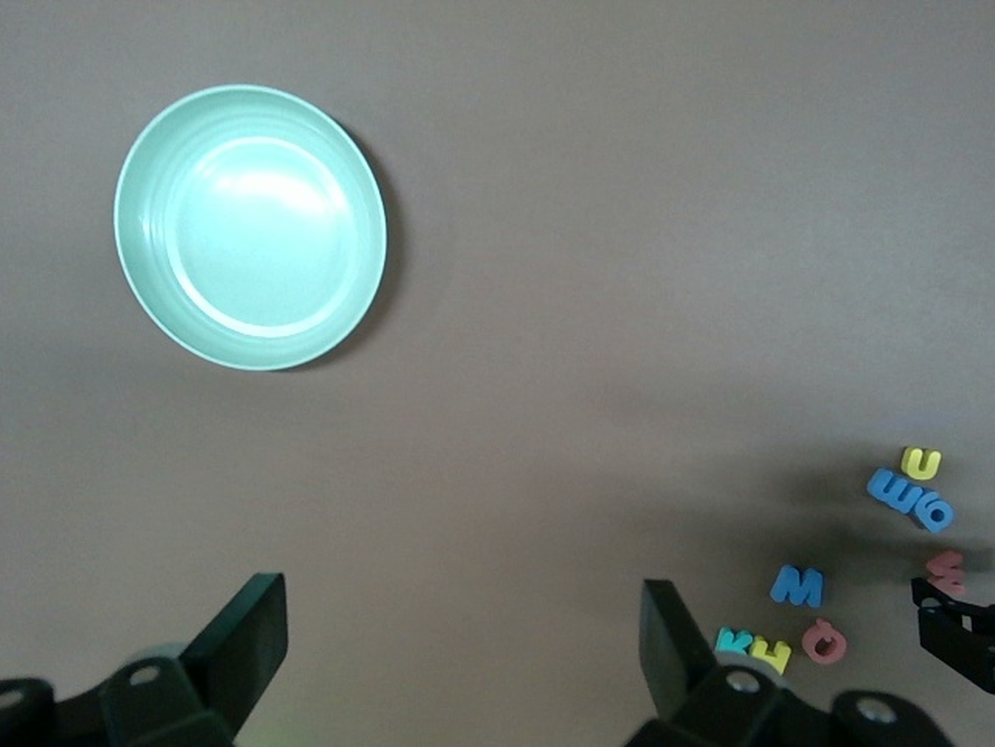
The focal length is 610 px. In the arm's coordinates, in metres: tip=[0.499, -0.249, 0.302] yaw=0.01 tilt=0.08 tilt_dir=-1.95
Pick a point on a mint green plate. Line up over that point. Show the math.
Mint green plate: pixel (251, 226)
Going straight down, the gripper lands at: (500, 396)
Gap right in the picture ≈ -0.184 m
Gap up in the picture ≈ 0.133 m
Picture right, in the arm's axes = (cos(yaw), sin(yaw)) = (cos(0.01), sin(0.01)) = (1.000, 0.010)
Picture up, in the arm's axes = (-sin(yaw), cos(yaw)) = (-0.010, 1.000)
Move = gap right × picture right + gap up × picture up = -0.184 × (1.000, 0.010) + 0.133 × (-0.010, 1.000) = (-0.185, 0.131) m
New position = tip + move = (0.499, -0.249) + (-0.185, 0.131) = (0.314, -0.118) m
Distance to move = √((-0.185)² + 0.131²) = 0.227 m
Already lined up (within 0.02 m)? 0.227 ≥ 0.02, so no
